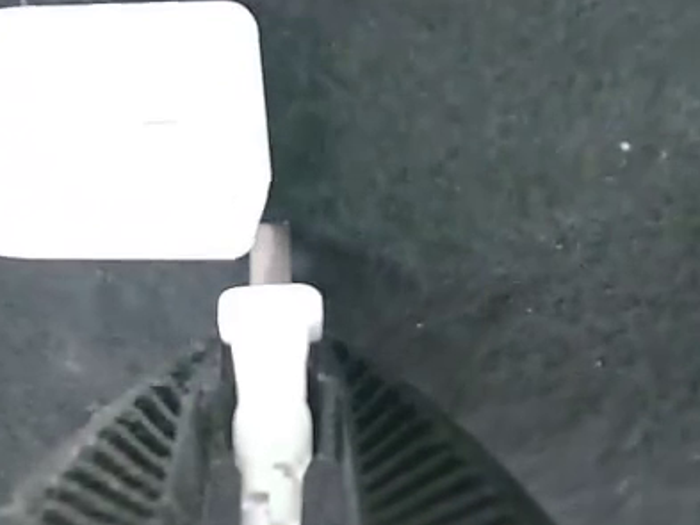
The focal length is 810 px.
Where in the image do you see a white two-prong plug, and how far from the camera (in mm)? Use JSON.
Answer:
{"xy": [269, 436], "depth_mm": 119}

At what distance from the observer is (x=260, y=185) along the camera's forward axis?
0.346ft

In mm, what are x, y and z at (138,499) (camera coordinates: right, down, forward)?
(-25, 28, 94)

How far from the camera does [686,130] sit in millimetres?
109

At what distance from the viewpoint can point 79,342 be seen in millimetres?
139

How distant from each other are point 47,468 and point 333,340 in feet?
0.162

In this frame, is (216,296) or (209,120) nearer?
(209,120)

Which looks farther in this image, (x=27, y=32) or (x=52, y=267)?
(x=52, y=267)

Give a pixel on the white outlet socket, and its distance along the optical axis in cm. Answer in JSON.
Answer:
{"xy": [72, 134], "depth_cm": 9.5}

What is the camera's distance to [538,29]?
10.2 cm

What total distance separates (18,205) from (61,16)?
0.024 meters

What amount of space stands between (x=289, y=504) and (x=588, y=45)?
7.6cm

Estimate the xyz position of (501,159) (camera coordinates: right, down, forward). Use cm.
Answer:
(2.1, -1.4, 11.3)

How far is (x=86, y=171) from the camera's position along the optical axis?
98mm

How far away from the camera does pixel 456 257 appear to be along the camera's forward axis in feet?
0.404

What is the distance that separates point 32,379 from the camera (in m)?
0.145

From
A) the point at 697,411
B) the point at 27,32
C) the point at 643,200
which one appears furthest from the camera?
the point at 697,411

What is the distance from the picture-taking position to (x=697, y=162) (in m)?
0.112

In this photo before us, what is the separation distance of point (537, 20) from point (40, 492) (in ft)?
0.271
